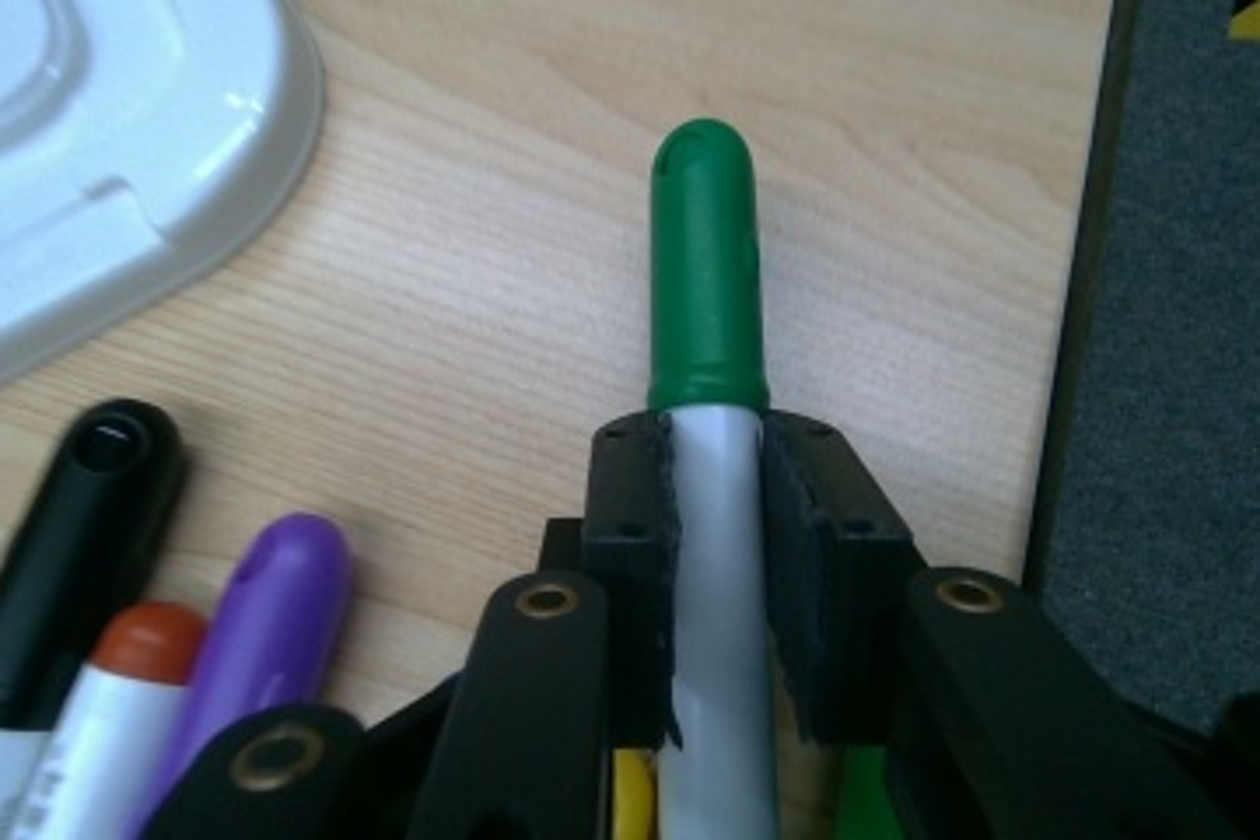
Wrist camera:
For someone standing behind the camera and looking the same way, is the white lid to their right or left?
Left

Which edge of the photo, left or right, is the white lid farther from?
Right

